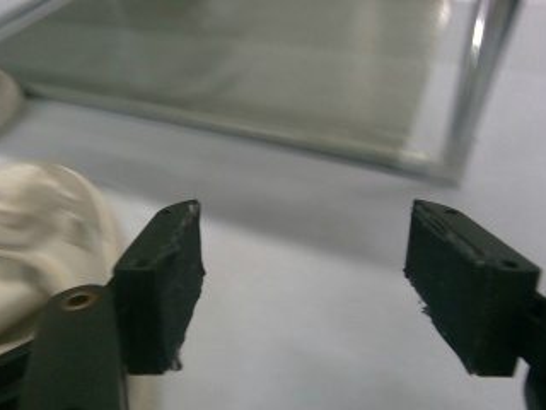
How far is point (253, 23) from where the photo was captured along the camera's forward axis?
344 mm

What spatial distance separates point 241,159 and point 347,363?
0.13 m

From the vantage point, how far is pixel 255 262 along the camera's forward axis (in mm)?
177

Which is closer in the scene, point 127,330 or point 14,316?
point 127,330

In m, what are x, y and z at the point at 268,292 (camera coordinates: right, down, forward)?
(-0.002, 0.039, 0.166)

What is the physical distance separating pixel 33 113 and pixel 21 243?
19.6 cm

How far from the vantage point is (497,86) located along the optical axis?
9.55 inches

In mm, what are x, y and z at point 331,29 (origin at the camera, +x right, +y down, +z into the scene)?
(51, -151, 319)

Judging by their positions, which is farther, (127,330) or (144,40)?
(144,40)

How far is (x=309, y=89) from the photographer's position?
26.5cm

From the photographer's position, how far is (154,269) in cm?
6.7

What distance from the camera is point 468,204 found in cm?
18.5

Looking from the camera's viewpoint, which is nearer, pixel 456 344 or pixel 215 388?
pixel 456 344

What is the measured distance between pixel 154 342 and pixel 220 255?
11.3cm

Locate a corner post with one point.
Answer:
(475, 84)

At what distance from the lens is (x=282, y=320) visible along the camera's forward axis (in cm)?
15.7

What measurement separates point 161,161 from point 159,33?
0.18 metres

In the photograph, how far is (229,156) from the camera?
0.23 metres
